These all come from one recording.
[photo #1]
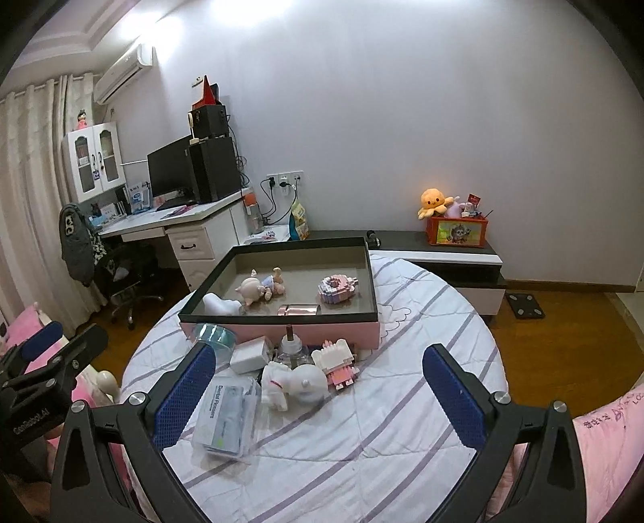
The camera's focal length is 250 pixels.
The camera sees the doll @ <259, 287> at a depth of 0.396 metres.
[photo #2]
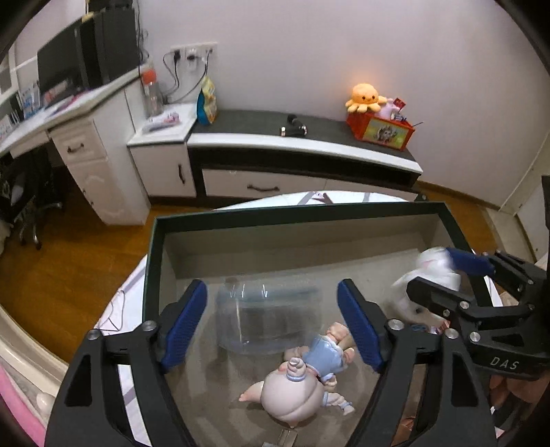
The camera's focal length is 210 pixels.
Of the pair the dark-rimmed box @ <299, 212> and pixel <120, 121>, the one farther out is pixel <120, 121>.
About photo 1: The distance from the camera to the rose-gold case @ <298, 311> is 0.313 metres.
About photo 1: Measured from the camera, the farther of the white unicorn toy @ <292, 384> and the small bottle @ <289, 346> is the small bottle.
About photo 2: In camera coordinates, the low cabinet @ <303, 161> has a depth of 0.882 metres.
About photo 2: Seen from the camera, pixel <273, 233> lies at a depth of 0.160 metres.
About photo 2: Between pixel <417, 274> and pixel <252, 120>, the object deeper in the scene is pixel <252, 120>.
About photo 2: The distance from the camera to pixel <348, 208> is 0.156 metres.
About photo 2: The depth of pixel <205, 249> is 0.158 metres.
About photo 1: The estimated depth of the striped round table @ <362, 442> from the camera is 0.193 metres.
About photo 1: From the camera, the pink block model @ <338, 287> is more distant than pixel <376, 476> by 0.218 metres.
